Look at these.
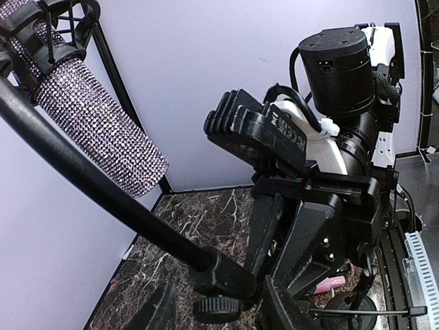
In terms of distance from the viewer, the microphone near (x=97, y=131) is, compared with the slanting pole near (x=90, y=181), farther.
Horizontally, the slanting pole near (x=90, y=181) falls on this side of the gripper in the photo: left
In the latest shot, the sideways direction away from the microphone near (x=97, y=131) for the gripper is right.
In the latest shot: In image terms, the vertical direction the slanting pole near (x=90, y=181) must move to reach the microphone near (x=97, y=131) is up.
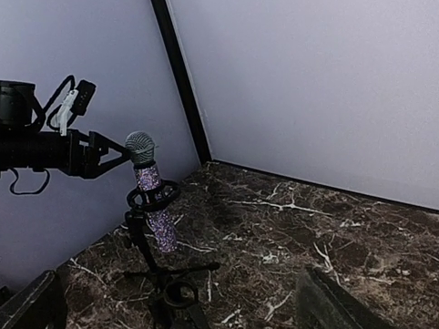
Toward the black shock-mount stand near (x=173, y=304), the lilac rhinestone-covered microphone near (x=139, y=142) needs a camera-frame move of 6.0 centimetres to the right, 17.0 centimetres down and 19.9 centimetres back.
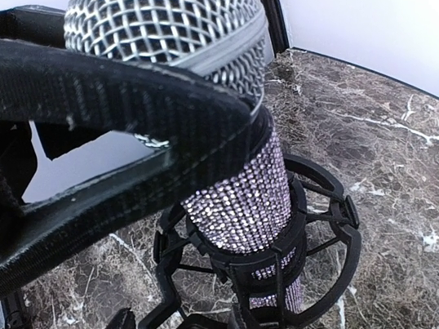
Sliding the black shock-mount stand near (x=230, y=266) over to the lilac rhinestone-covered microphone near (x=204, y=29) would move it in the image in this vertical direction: up.
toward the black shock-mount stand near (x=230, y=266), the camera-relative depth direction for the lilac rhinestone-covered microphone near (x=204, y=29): farther
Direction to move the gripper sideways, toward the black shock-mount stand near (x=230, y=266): right.
